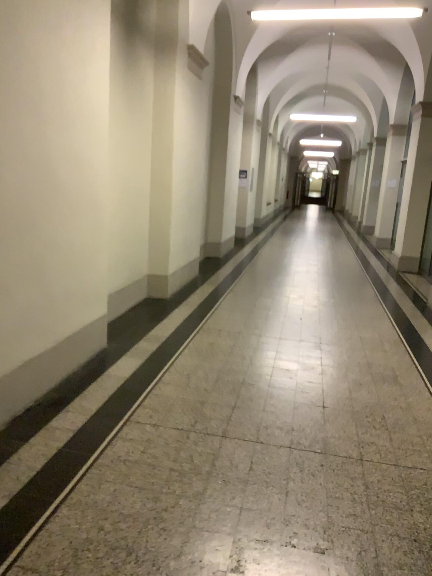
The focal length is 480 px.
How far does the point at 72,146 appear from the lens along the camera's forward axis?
331 centimetres

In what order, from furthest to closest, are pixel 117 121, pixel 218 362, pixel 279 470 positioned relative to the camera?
pixel 117 121 → pixel 218 362 → pixel 279 470

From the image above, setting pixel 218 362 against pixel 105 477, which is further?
pixel 218 362

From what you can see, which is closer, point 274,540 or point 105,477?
point 274,540

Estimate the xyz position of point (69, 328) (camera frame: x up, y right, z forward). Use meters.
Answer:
(-0.35, -1.07, 3.55)

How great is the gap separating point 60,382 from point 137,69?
317 centimetres

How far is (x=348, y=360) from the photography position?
4.28 m

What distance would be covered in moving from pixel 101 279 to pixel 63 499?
2.15m

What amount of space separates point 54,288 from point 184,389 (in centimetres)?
117

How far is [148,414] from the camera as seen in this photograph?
3113 millimetres

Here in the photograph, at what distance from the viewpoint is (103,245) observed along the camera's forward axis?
424 cm

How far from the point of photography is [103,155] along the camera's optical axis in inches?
154

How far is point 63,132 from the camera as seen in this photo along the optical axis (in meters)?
3.17

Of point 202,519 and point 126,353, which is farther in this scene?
point 126,353

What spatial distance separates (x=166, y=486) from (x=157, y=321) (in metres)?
2.69

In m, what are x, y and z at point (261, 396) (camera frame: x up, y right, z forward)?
(-0.83, 0.33, 3.48)

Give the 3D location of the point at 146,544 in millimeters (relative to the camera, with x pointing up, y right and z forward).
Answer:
(-1090, -286, 1996)

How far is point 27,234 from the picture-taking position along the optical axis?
2871 mm

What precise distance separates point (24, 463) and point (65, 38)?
2.56 m

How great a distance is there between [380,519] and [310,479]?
15.5 inches

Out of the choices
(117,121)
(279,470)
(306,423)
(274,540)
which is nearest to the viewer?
(274,540)

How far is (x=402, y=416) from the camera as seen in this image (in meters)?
3.28

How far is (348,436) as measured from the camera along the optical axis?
9.80 ft
